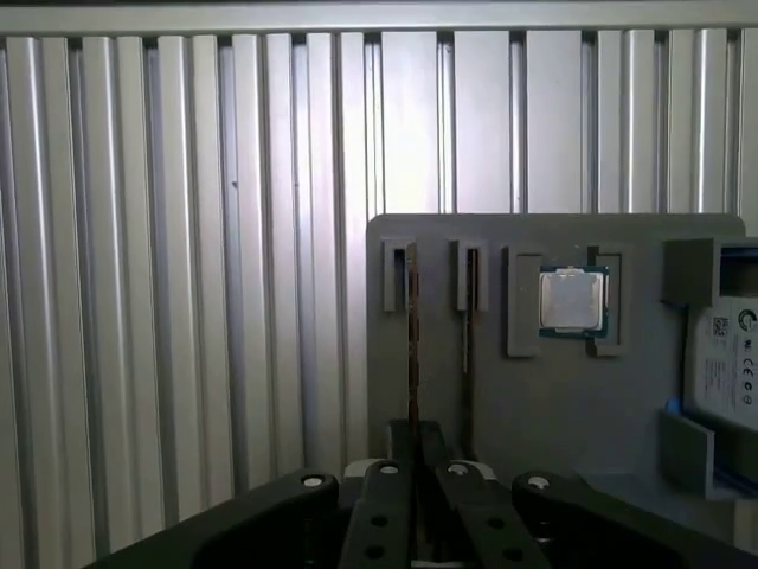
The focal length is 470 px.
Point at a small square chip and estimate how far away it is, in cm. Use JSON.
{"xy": [572, 291], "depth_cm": 24.1}
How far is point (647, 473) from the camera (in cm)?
25.6
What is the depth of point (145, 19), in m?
0.246
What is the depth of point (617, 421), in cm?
25.4
